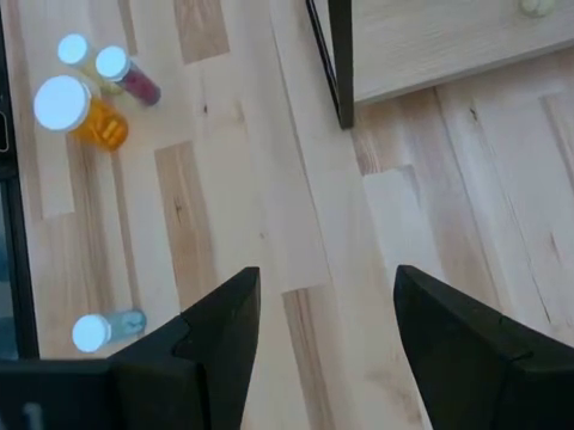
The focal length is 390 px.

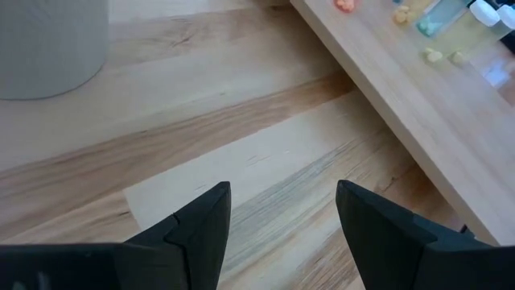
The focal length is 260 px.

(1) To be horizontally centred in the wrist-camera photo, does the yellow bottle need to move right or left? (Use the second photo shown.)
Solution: Left
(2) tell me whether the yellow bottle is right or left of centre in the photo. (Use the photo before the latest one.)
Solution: Left
